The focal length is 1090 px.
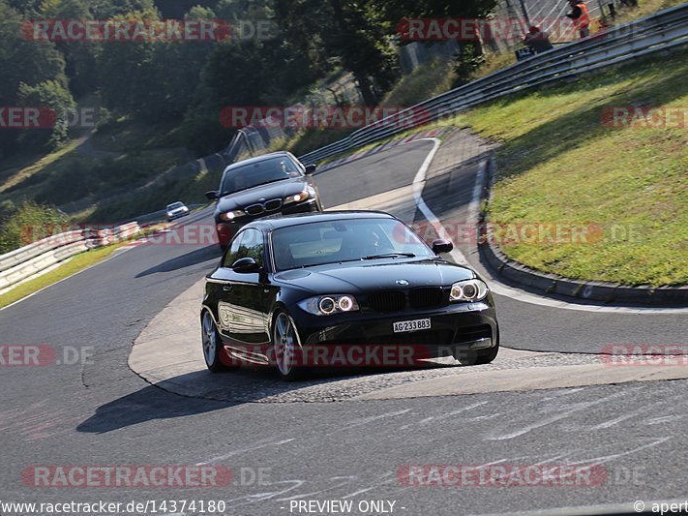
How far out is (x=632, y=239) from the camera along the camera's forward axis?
13560mm

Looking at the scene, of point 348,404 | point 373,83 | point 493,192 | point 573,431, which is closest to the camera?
point 573,431

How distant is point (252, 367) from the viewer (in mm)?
10475

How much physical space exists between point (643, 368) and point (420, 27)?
4168 centimetres

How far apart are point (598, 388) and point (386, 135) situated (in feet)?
131

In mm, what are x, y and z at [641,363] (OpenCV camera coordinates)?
(2071, 735, 7569)

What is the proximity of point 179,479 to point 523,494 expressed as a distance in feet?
7.16

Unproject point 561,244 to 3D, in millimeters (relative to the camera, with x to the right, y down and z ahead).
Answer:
(2947, -183, 14699)

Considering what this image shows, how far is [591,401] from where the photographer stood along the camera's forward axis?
6092 millimetres

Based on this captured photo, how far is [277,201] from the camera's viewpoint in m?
19.6

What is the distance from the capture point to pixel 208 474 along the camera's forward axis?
19.9 feet

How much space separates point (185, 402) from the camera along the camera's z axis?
29.9 feet

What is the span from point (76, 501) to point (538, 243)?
1018cm

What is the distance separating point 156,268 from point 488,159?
8.09m

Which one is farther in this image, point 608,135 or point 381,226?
point 608,135

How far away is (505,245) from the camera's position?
15.8 meters

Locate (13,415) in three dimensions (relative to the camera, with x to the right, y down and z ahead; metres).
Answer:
(-3.10, 1.48, 10.15)

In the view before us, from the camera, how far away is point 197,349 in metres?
13.3

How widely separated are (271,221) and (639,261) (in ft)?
14.2

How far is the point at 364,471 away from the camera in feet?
18.1

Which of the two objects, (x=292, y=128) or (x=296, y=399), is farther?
(x=292, y=128)

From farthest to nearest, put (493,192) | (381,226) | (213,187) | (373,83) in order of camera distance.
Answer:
1. (213,187)
2. (373,83)
3. (493,192)
4. (381,226)

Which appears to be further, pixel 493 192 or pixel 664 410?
pixel 493 192
